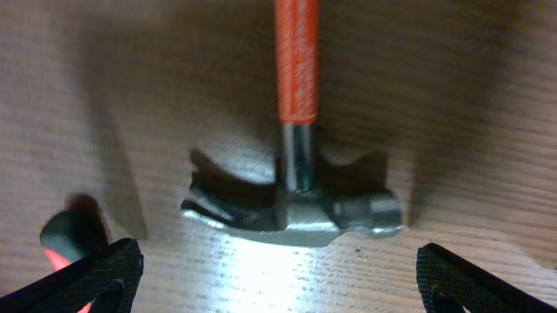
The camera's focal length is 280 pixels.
From the wrist cam's viewpoint, getting the tool on the hammer means going up.
The horizontal offset in the image from the tool tip to the hammer is 0.9 centimetres right.
